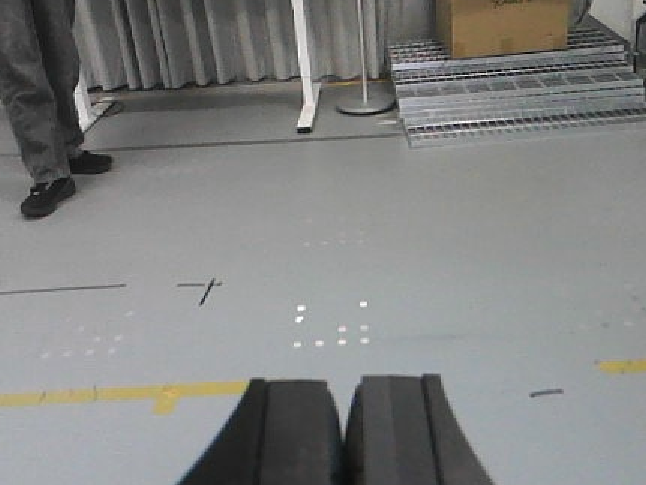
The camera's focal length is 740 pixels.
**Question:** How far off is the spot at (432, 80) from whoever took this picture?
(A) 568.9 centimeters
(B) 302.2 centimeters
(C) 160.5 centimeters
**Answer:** B

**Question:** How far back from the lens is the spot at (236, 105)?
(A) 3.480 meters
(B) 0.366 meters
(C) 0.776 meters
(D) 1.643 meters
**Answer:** A

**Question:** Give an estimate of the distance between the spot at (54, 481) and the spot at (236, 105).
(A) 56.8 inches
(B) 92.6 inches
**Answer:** B

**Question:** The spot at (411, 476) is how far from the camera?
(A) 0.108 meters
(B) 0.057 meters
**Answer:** A

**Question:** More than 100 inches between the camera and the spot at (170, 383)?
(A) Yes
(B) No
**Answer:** B

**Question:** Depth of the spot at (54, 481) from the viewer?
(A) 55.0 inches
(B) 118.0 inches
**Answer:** A

